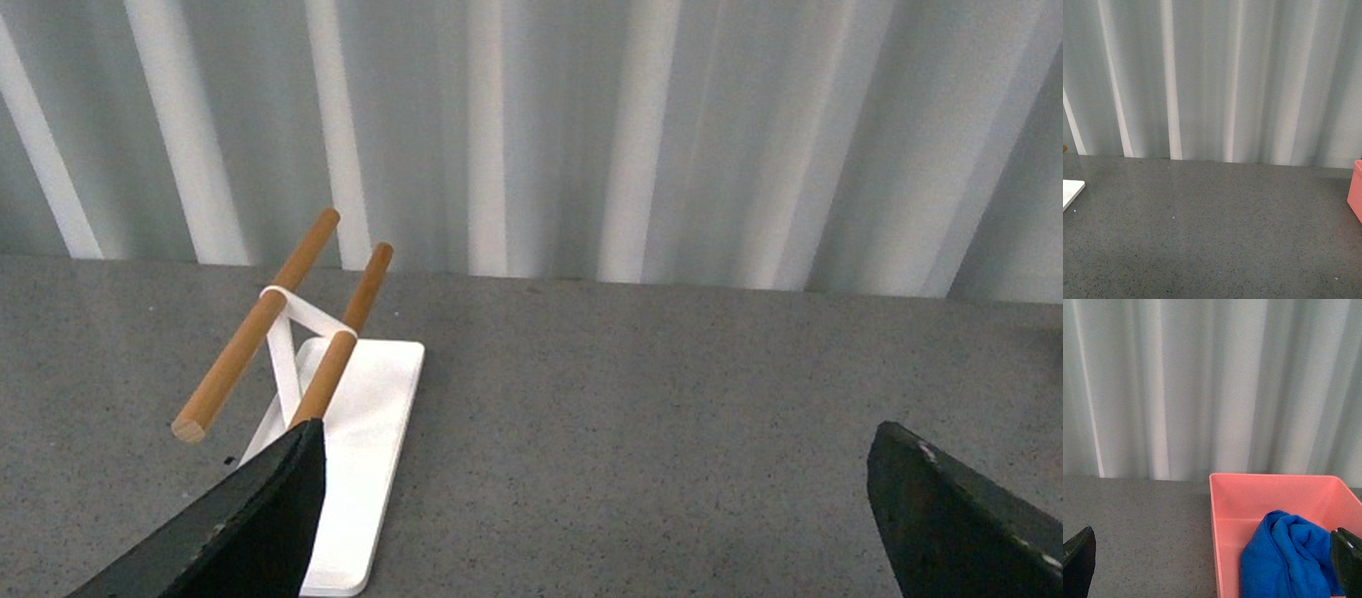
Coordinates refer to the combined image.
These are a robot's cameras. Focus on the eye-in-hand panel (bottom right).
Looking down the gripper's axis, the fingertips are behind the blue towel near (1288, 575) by 17.5 cm.
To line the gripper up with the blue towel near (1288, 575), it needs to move 12.7 cm right.
